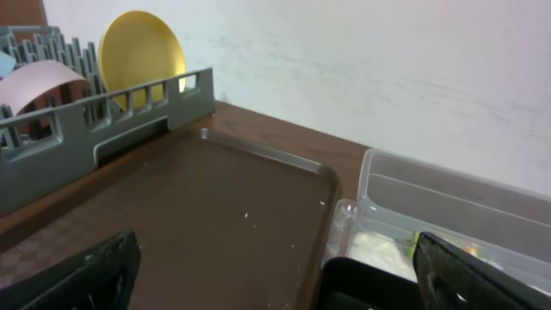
Question: Quick one: lateral offset from the jaws to the brown tray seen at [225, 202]?
[A] 6.6 centimeters right
[B] 6.6 centimeters left
Answer: B

Question: find the forward offset of the brown tray from the fingertips along the gripper's axis
[A] 49.9 centimeters
[B] 24.3 centimeters
Answer: B

